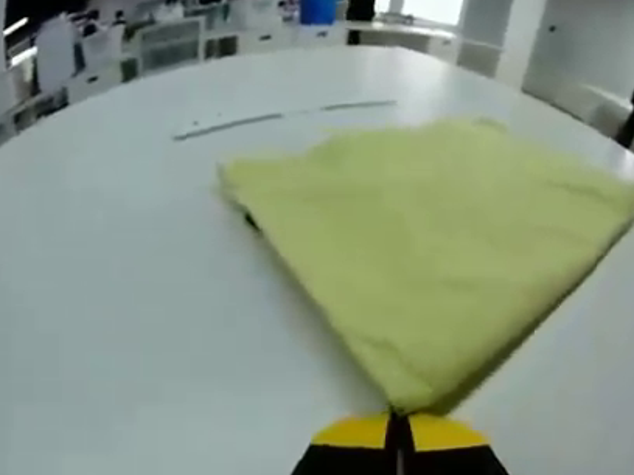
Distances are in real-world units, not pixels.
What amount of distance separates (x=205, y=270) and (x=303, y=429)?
105 millimetres

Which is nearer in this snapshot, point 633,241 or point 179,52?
point 633,241

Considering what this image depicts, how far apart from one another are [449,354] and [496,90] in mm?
665

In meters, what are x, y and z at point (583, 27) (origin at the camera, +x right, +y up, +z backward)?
(3.194, 3.030, -2.632)

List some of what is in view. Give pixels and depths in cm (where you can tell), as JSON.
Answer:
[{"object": "yellow garment", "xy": [434, 250], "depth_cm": 17.6}, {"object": "white table", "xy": [92, 360]}]

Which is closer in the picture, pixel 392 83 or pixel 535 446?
pixel 535 446

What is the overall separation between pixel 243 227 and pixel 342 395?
0.410 ft

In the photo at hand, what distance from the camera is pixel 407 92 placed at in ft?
1.571

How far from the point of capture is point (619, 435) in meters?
0.083

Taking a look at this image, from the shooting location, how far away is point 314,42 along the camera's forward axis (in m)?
2.088

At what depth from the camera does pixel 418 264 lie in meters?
0.167

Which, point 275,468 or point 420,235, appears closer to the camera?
point 275,468

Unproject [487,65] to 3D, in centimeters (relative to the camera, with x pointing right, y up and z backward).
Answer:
(191.0, 219.0, -326.4)

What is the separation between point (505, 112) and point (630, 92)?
4.296m

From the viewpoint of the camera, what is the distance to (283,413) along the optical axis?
0.389 feet

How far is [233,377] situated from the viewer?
5.18 inches

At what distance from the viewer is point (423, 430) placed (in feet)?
0.281

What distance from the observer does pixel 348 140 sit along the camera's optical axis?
0.294 meters
